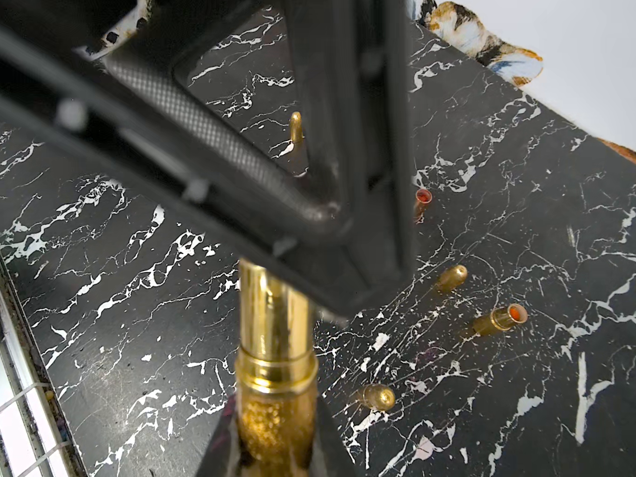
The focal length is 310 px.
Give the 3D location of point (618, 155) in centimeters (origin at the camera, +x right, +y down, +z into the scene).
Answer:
(39.7, -10.6, 46.9)

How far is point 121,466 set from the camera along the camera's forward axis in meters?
0.268

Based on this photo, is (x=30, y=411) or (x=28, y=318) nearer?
(x=30, y=411)

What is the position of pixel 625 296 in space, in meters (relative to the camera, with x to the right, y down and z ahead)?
(0.331, 0.058, 0.387)

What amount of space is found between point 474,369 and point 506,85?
1.332 feet

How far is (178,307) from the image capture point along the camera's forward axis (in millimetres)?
330

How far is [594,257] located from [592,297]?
0.159ft

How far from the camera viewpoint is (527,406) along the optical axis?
329 millimetres

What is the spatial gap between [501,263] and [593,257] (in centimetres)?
10.8

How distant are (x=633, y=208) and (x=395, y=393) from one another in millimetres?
375

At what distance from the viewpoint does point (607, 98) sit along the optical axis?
47.2 cm

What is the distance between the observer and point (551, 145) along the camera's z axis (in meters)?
0.469

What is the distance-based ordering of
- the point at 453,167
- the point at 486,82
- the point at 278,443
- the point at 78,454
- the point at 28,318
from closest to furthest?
the point at 278,443
the point at 78,454
the point at 28,318
the point at 453,167
the point at 486,82

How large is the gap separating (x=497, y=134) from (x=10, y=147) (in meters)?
0.690

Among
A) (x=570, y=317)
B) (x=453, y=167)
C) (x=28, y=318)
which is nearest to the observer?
(x=28, y=318)

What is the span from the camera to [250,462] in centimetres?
6.9

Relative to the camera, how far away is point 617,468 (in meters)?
0.317

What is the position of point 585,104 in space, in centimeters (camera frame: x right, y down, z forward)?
(37.7, -17.9, 49.3)

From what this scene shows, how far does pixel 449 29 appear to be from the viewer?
1.871ft

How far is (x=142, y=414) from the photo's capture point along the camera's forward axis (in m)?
0.286

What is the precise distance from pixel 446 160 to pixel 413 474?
0.342 metres

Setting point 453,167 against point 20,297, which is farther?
point 453,167
